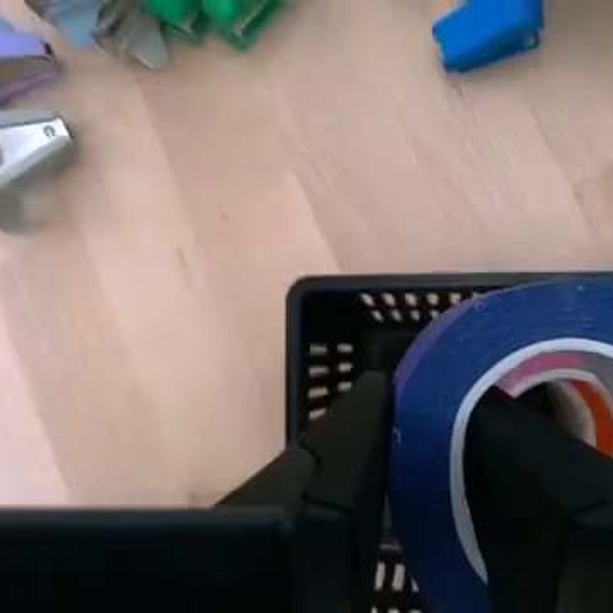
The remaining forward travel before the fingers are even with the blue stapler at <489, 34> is 4.8 in.
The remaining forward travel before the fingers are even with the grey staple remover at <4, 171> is 4.8 in.
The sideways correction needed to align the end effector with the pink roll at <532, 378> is 0.6 in right.
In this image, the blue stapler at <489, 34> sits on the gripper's right.
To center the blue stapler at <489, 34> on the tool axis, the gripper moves 1.2 in right and 3.0 in up.
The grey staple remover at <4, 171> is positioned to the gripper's left.
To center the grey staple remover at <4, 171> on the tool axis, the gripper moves 6.2 in left and 1.2 in up.
